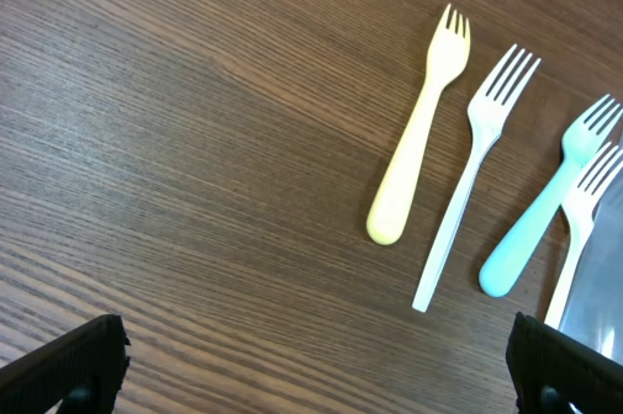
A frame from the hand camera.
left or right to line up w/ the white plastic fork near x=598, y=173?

Going by the photo, right.

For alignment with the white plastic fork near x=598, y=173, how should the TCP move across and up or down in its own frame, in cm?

The gripper should go 19.1 centimeters right and 3.5 centimeters down.

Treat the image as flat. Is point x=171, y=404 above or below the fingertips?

Point x=171, y=404 appears below the fingertips in the image.

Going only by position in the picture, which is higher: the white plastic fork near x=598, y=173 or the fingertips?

In the picture, the white plastic fork near x=598, y=173 appears higher than the fingertips.

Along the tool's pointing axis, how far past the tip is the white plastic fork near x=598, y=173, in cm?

Close to 17.9 centimeters.

